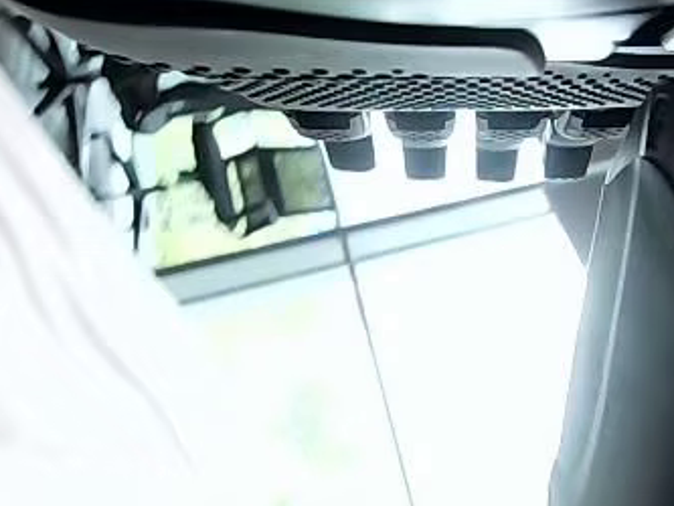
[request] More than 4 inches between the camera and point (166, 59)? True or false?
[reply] False
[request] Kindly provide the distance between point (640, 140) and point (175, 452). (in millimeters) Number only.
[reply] 757
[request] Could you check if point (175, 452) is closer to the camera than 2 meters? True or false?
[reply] True
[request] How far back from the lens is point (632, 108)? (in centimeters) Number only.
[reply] 7.7
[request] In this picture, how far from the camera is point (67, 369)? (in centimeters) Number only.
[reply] 56.1
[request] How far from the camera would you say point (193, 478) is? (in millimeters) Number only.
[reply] 776
